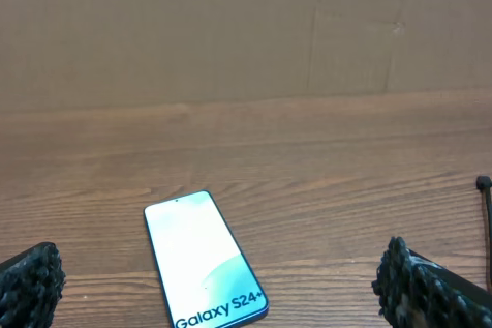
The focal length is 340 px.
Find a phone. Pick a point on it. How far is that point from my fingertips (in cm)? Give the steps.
Where the fingertips would meet: at (222, 261), depth ≈ 9.5 cm
Phone: at (212, 288), depth ≈ 27.1 cm
Ahead = object depth - fingertip depth = 27.1 - 9.5 = 17.6 cm
Right of the fingertips ≈ -1.0 cm
Down from the fingertips ≈ 8.4 cm
Distance = √(ahead² + right² + down²) = √(17.6² + (-1.0)² + 8.4²) = 19.5 cm
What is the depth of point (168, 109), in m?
0.604
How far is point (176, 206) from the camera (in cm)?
35.8
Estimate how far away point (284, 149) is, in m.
0.469
